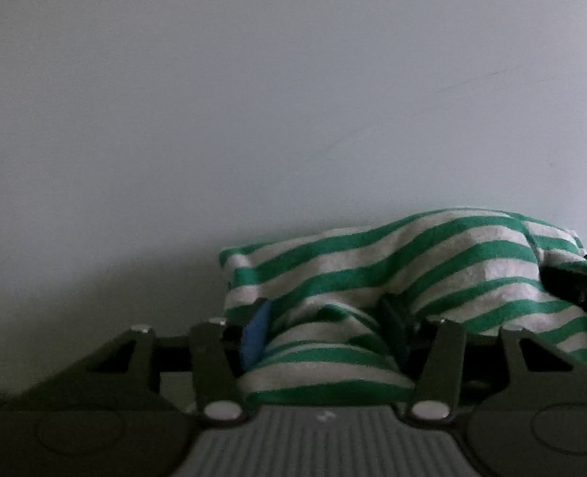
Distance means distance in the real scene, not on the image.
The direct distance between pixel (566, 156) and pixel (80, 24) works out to 12.7 in.
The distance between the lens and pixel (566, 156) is 7.6 in.
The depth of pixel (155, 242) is 8.3 in.
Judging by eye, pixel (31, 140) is 6.7 in from the camera.
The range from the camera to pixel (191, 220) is 8.0 in.
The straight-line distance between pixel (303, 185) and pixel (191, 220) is 2.7 in.
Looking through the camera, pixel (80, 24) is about 5.6 in away.
